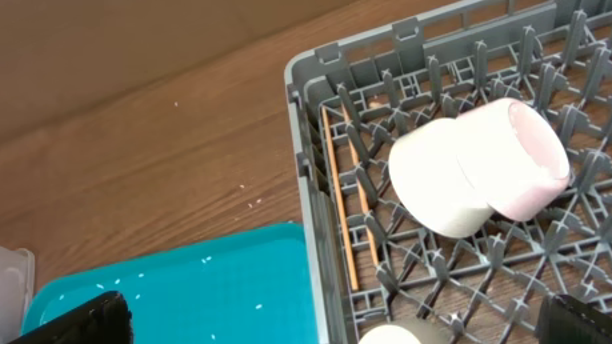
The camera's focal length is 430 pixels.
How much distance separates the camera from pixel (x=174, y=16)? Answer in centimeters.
64.3 centimeters

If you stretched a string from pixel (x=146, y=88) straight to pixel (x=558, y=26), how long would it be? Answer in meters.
0.628 meters

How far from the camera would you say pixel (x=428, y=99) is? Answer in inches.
20.9 inches

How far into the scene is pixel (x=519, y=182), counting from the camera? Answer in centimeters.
35.2 centimeters

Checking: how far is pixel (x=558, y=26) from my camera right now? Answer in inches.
19.5 inches

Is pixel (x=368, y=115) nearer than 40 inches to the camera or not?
yes

